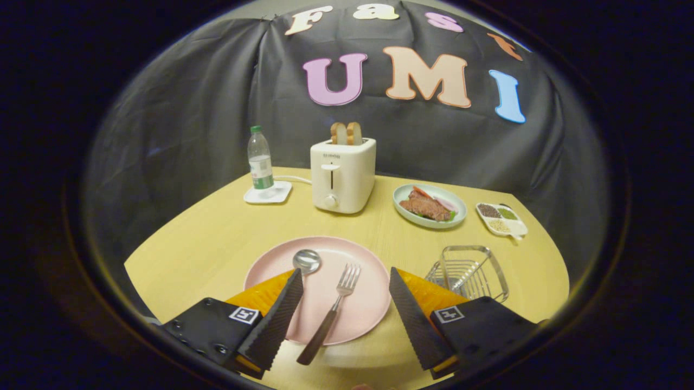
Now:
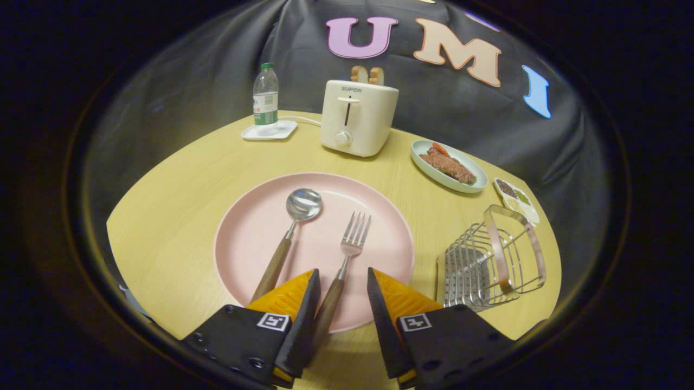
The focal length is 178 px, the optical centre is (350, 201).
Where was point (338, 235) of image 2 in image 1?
[335, 282]
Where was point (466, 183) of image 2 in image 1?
[442, 221]
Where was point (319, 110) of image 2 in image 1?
[309, 164]
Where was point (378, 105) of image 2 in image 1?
[356, 167]
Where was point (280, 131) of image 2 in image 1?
[278, 193]
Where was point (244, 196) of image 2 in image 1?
[259, 259]
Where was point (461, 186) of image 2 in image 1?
[439, 224]
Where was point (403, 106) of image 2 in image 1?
[385, 150]
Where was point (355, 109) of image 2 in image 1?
[337, 174]
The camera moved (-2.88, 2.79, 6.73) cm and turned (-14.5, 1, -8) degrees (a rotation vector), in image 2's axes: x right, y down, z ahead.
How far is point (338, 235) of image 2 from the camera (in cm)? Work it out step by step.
In image 1: (335, 282)
Lens distortion: too large to triangulate
Depth by eye ~ 20.9 cm
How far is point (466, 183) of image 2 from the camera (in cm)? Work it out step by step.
In image 1: (442, 221)
Lens distortion: too large to triangulate
Depth by eye ~ 29.0 cm
